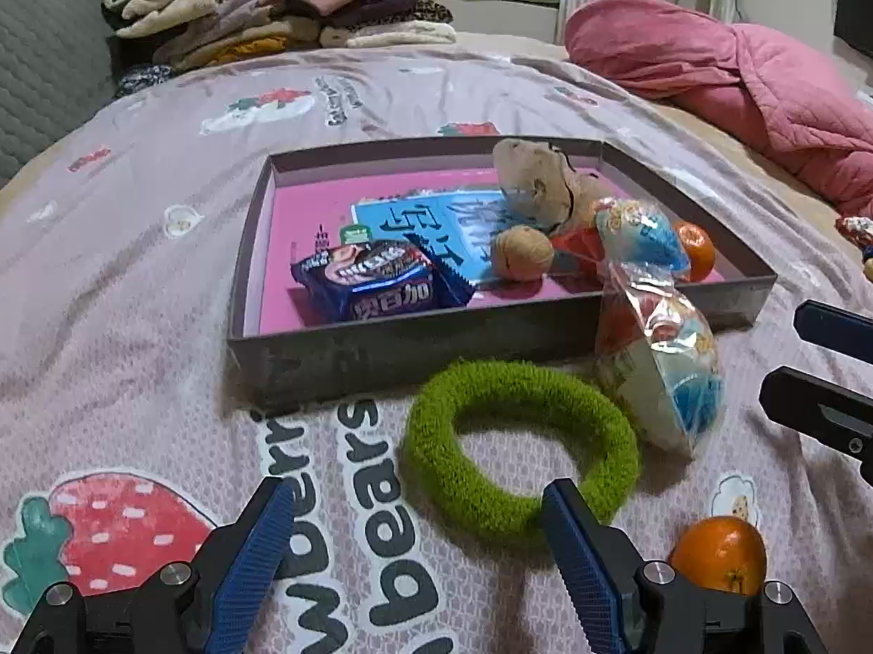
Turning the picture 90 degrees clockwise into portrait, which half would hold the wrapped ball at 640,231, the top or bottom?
bottom
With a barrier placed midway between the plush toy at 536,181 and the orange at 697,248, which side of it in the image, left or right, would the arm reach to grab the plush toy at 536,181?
left
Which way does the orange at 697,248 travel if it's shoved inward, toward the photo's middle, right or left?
left
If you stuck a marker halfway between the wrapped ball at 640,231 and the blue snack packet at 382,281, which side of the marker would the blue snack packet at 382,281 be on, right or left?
left
